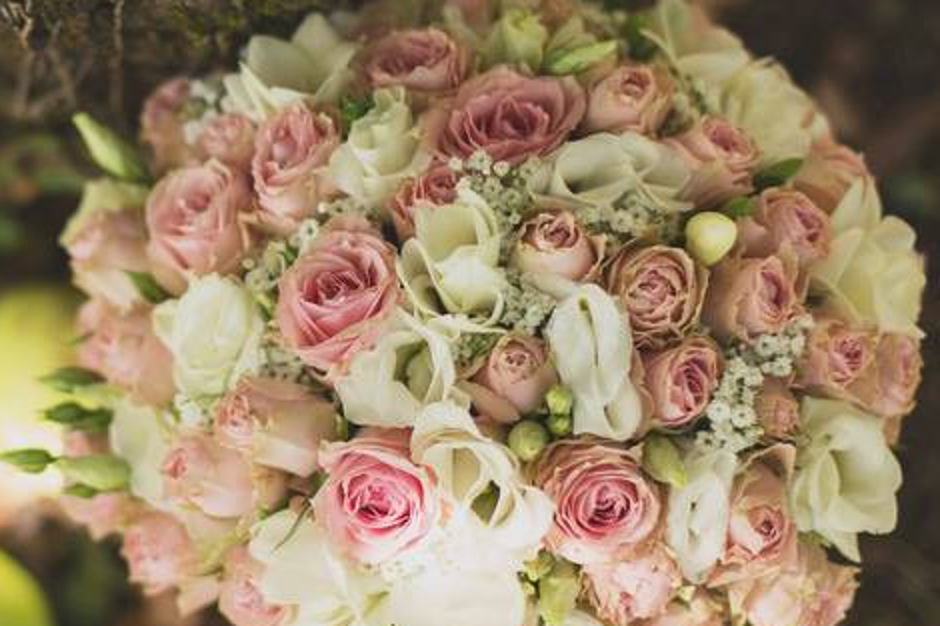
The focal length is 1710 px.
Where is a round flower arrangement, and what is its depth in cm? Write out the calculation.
Pixel: (495, 369)
Edges: (87, 313), (903, 417)
Apparent size = sqrt((903 - 87)^2 + (417 - 313)^2) = 823 px
Actual size: about 20.2 cm
Depth = focal length * actual size / apparent size = 1710 * 20.2 / 823 = 42.0 cm
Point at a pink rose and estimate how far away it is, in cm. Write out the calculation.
Pixel: (511, 117)
Edges: (439, 133), (585, 101)
Apparent size = sqrt((585 - 439)^2 + (133 - 101)^2) = 149 px
Actual size: about 3.7 cm
Depth = focal length * actual size / apparent size = 1710 * 3.7 / 149 = 42.5 cm
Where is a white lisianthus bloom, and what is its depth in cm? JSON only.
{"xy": [319, 617], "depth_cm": 42.0}
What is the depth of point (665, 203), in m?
0.41
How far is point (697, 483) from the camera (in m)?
0.40
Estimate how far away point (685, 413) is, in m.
0.40
